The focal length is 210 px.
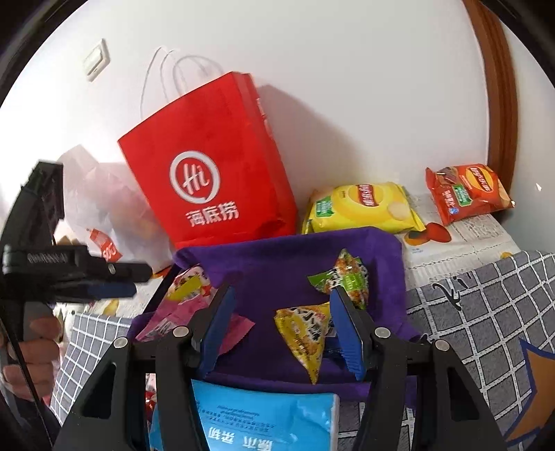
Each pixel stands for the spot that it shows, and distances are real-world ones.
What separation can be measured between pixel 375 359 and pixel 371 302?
15.2cm

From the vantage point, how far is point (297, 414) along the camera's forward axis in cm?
10.5

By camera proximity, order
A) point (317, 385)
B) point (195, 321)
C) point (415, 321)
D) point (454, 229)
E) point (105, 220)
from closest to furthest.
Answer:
point (195, 321) → point (317, 385) → point (415, 321) → point (454, 229) → point (105, 220)

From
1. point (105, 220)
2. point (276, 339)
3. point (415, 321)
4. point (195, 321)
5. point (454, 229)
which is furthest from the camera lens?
point (105, 220)

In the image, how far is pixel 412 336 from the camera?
5.58 inches

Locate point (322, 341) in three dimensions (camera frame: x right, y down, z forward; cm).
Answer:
(3.4, 9.0, 16.4)

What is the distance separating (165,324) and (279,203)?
20.9cm

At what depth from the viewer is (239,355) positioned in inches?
8.21

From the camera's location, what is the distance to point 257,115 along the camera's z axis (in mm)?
254

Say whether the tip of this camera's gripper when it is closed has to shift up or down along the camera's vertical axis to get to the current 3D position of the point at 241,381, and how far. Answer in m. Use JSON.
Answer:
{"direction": "down", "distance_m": 0.091}

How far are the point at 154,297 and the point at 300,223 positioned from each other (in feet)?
0.904

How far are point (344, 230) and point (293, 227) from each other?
3.39 inches

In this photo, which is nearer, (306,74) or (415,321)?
(415,321)

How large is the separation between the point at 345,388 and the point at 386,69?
422 mm

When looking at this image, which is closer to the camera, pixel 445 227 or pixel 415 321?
pixel 415 321

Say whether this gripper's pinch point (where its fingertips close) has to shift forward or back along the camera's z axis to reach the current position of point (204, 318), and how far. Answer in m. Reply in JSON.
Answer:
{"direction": "back", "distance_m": 0.045}

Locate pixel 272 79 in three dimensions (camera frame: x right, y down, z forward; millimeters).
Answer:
(-15, -252, 277)

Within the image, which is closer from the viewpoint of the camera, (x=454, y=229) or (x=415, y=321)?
(x=415, y=321)

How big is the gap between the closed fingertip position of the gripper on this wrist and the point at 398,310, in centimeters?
11.6

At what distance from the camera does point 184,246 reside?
36.7 cm

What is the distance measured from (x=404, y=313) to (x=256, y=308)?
175mm

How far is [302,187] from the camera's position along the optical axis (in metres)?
0.393

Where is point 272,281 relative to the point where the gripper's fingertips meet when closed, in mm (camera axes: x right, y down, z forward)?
(-15, 26, 161)

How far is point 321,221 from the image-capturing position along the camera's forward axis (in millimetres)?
310

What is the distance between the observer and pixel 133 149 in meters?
0.255

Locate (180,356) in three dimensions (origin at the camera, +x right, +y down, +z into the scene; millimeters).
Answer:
(-36, 43, 61)

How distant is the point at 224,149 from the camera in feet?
0.827
